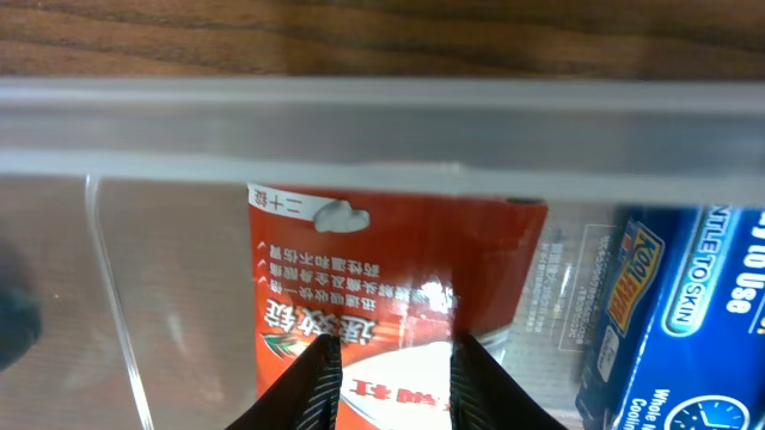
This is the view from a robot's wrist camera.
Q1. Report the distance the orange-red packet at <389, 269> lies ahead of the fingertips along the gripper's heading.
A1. 0.5 cm more.

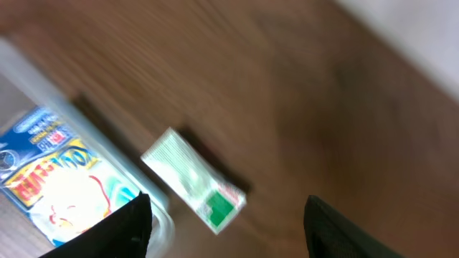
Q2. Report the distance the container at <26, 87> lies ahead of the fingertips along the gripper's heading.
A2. 19.7 cm more.

